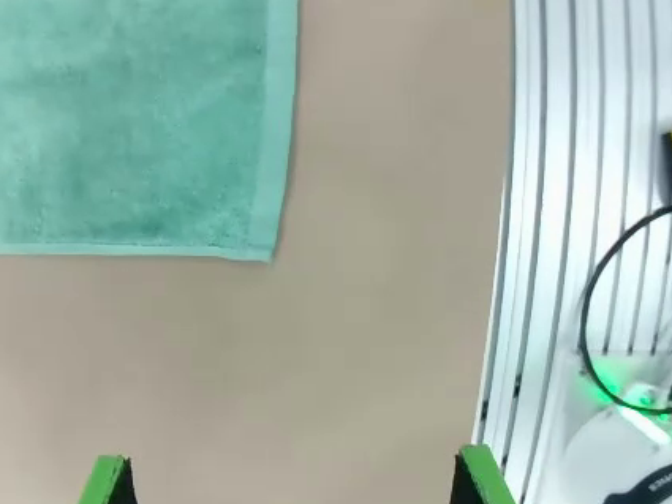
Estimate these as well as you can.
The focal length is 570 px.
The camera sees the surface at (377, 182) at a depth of 354 mm.
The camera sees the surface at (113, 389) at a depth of 375 mm.
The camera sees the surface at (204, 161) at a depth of 350 mm.
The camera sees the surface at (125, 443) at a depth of 382 mm.
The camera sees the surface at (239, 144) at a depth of 348 mm.
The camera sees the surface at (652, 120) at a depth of 488 mm.
